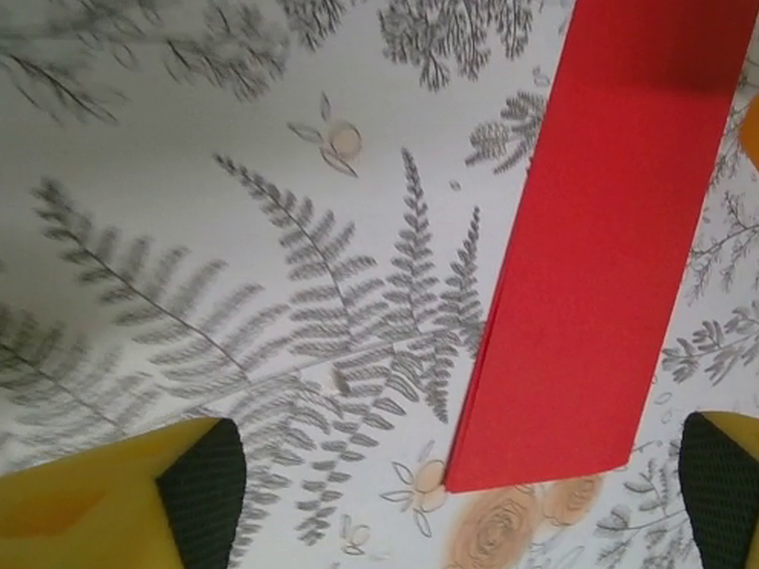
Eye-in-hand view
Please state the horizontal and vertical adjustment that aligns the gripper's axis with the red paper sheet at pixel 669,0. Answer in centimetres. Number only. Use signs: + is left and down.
[-6.9, -5.3]
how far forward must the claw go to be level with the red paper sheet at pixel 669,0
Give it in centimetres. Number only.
13.4
